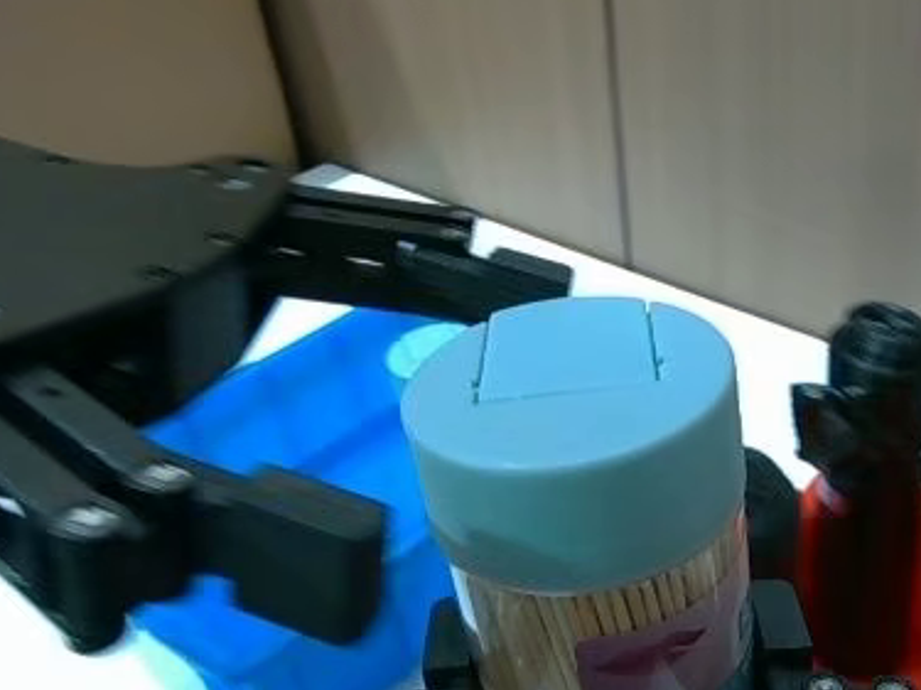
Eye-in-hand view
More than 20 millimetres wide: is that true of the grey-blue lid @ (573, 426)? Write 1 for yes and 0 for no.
1
